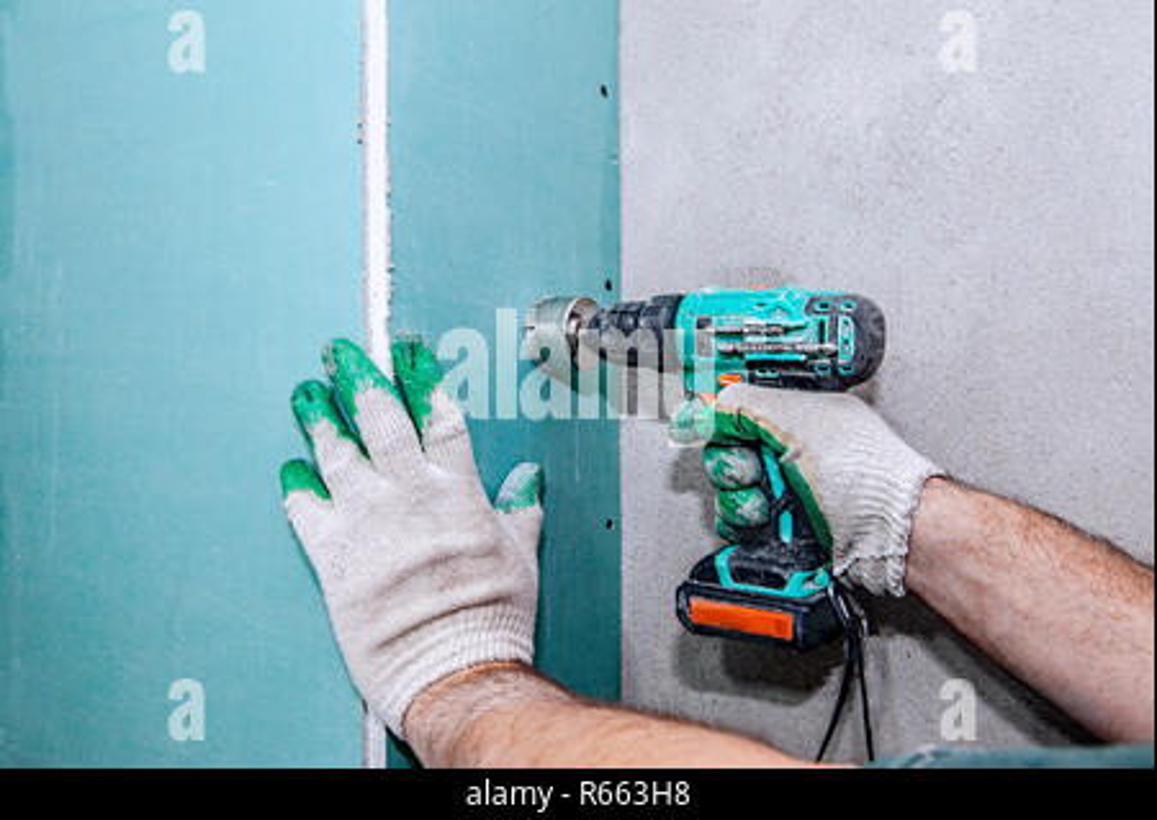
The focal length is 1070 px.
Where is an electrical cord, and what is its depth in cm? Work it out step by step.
Position in the image: (849, 669)
Endpoints: (839, 584), (870, 759)
Size in the image = sqrt((870 - 839)**2 + (759 - 584)**2) = 178 px
True size ~ 10.2 cm
Distance from the camera = focal length * true size / size in the image = 1070 * 10.2 / 178 = 61.3 cm
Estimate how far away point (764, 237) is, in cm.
69.2
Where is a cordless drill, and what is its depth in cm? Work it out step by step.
Position in the image: (716, 361)
Endpoints: (692, 294), (808, 646)
Size in the image = sqrt((808 - 692)**2 + (646 - 294)**2) = 371 px
True size ~ 21.5 cm
Distance from the camera = focal length * true size / size in the image = 1070 * 21.5 / 371 = 62.0 cm
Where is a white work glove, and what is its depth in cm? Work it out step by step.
Position in the image: (410, 530)
Endpoints: (353, 345), (451, 669)
Size in the image = sqrt((451 - 353)**2 + (669 - 345)**2) = 338 px
True size ~ 18.7 cm
Distance from the camera = focal length * true size / size in the image = 1070 * 18.7 / 338 = 59.2 cm
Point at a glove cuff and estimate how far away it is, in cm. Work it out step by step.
Position in the image: (451, 654)
Endpoints: (371, 703), (530, 613)
Size in the image = sqrt((530 - 371)**2 + (703 - 613)**2) = 183 px
True size ~ 10.1 cm
Distance from the camera = focal length * true size / size in the image = 1070 * 10.1 / 183 = 59.1 cm
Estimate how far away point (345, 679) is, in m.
0.59
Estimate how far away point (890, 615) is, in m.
0.66
